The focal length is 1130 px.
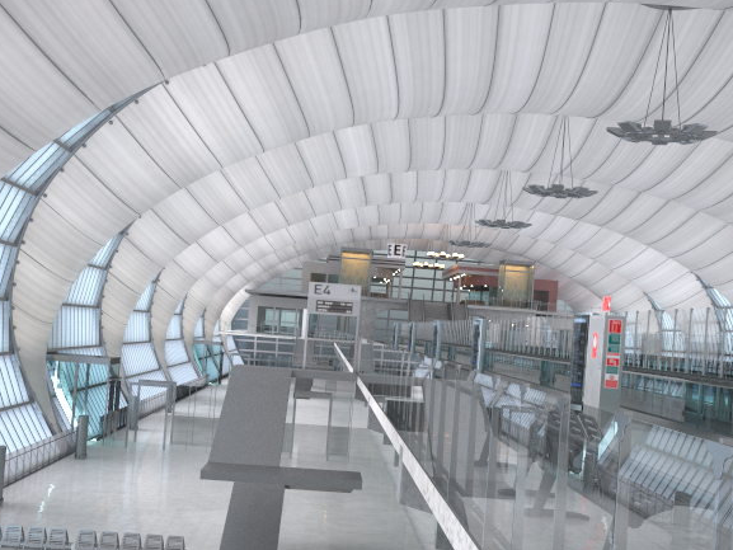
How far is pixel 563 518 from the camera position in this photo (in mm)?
4626

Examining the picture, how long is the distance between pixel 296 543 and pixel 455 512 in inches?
987

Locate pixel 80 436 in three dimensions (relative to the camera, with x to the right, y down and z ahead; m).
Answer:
(-11.90, 6.73, 46.99)

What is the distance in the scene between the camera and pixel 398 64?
149 feet

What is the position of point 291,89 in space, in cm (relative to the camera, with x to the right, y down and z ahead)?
(-301, -745, 4564)

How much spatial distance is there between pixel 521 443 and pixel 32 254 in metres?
43.2

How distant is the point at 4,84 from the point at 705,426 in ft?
64.4

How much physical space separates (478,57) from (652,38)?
6.85m

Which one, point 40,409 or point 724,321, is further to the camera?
point 40,409

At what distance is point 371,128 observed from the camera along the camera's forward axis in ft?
206

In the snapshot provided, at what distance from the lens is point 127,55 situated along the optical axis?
29756 mm

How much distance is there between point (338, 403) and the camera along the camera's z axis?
52.8 metres

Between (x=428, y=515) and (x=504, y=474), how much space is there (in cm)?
3431

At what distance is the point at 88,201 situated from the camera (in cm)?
4647

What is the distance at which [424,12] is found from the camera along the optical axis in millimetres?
42872

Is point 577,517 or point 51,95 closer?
point 577,517

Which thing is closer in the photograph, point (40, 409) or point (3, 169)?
point (3, 169)

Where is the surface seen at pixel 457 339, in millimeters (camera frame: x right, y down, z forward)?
(4965, 3519, 60916)

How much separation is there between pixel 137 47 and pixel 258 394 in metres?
9.64

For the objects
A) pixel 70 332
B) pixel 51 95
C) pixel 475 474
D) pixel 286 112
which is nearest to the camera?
pixel 475 474

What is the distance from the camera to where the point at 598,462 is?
4121 millimetres

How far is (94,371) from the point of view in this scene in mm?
52533

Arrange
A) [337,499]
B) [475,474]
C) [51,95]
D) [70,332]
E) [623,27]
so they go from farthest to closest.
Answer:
[70,332] > [623,27] > [337,499] > [51,95] > [475,474]
